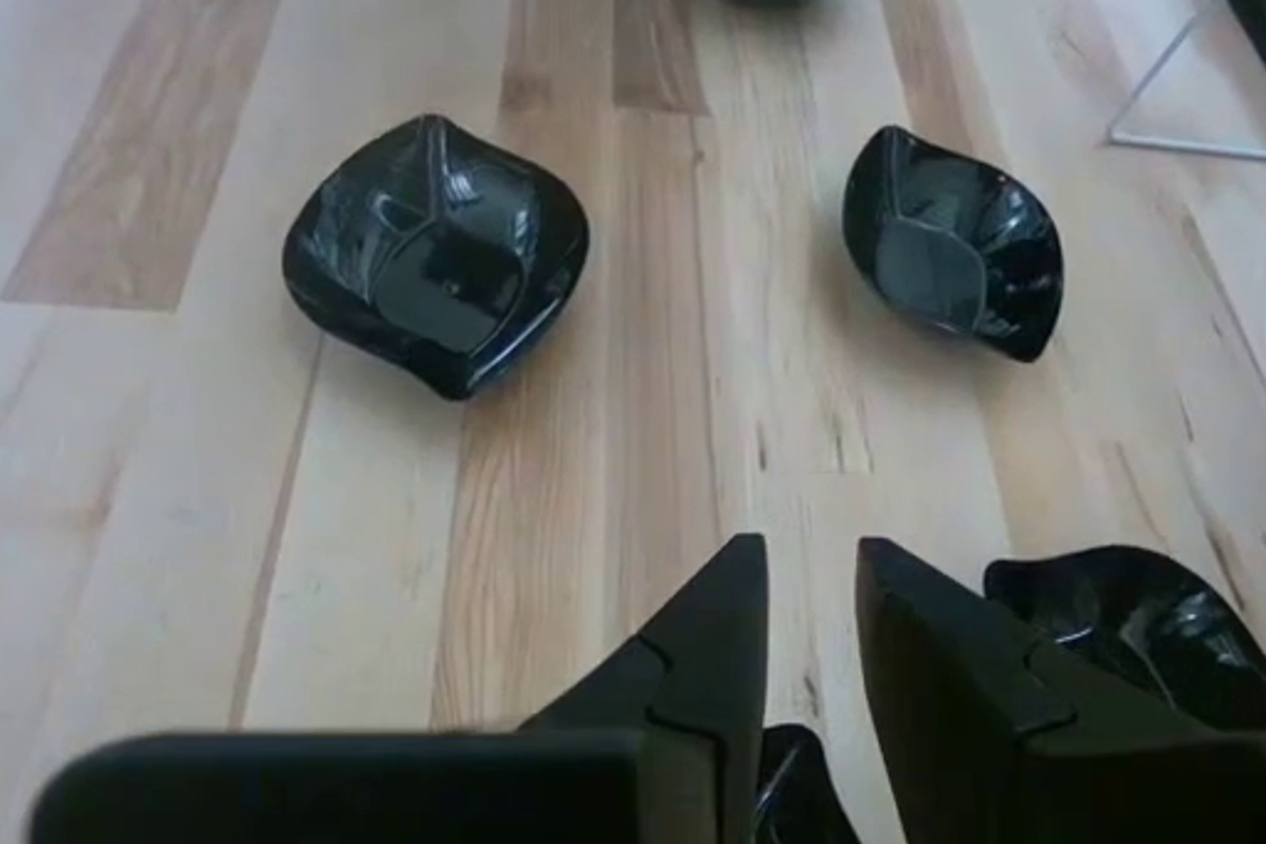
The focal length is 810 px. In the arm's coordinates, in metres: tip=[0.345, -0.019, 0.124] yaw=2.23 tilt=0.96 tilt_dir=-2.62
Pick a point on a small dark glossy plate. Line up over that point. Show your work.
Small dark glossy plate: pixel (435, 243)
Spot straight below the gripper: (680, 760)
Gap right in the image ≈ -0.090 m
Gap up in the image ≈ 0.147 m
Image right, in the arm's axes = (cos(yaw), sin(yaw)) = (cos(2.23), sin(2.23)) = (-0.612, 0.790)
Image up, in the arm's axes = (-sin(yaw), cos(yaw)) = (-0.790, -0.612)
Move = gap right · image right + gap up · image up = -0.090 · (-0.612, 0.790) + 0.147 · (-0.790, -0.612) = (-0.061, -0.161) m
New position = tip + move = (0.345, -0.019) + (-0.061, -0.161) = (0.284, -0.180) m
Length of the move = √((-0.061)² + (-0.161)²) = 0.172 m
Lined up before the move (within 0.02 m)? 0.172 ≥ 0.02, so no
